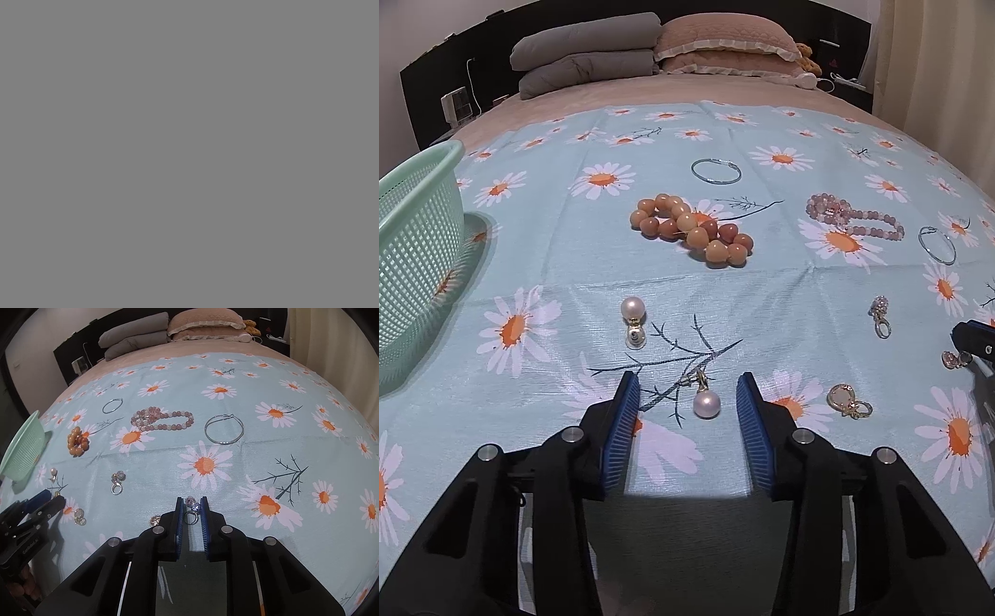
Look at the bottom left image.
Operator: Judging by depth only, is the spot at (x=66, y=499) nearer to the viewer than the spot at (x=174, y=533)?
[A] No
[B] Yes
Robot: A
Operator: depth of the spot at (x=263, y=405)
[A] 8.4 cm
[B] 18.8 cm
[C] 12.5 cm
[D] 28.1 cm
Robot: B
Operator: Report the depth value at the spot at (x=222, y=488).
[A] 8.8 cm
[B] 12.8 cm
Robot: B
